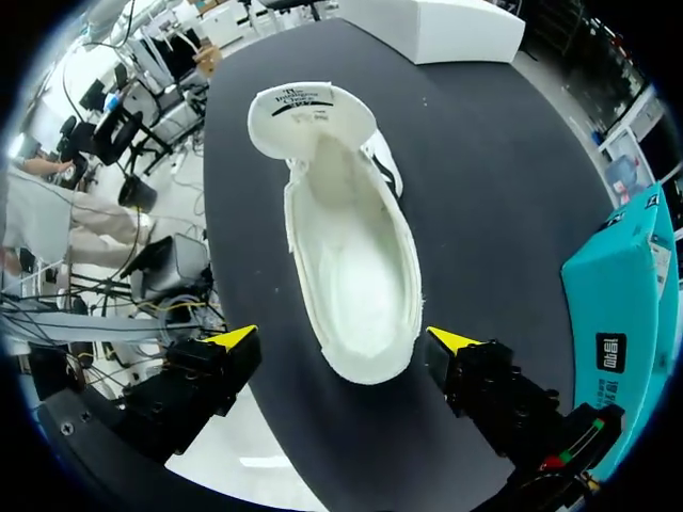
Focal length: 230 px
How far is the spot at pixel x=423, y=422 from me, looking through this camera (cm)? 18.2
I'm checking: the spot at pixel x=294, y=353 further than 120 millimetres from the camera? Yes.
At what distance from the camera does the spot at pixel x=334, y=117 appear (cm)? 10.7
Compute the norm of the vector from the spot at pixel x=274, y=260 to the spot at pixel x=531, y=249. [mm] 307
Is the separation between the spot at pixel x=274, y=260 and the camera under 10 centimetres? No.
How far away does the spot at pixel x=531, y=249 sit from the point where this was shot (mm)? 204
